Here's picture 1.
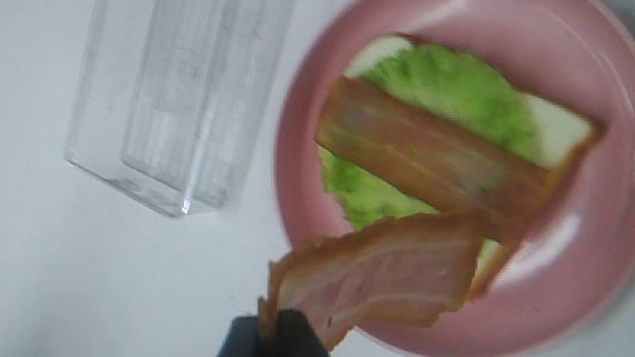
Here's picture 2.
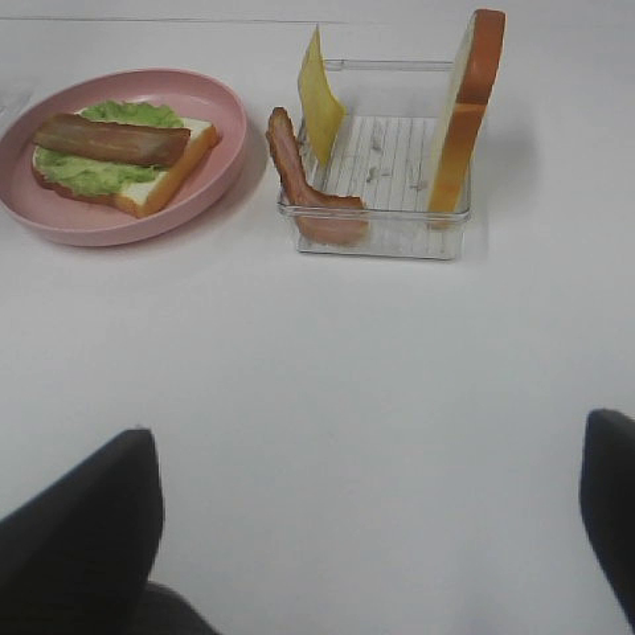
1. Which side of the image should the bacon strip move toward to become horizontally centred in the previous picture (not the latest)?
left
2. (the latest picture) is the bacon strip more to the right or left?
left
